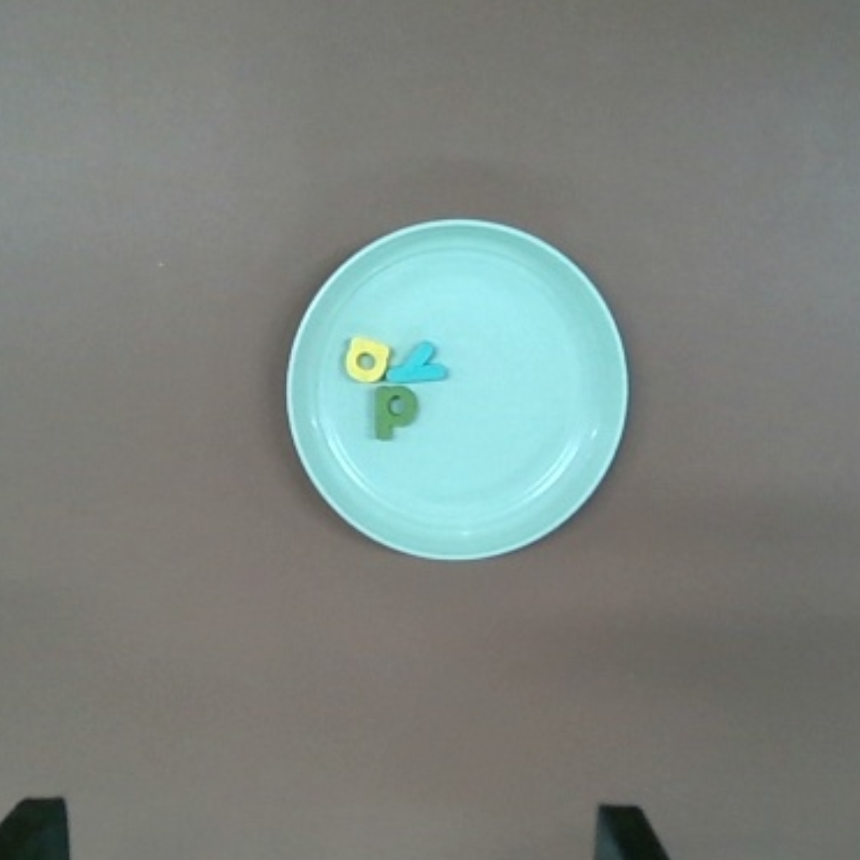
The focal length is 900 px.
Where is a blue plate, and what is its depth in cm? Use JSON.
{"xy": [482, 461], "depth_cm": 55.3}
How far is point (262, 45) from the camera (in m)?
0.503
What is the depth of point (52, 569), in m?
0.576
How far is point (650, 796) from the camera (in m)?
0.608
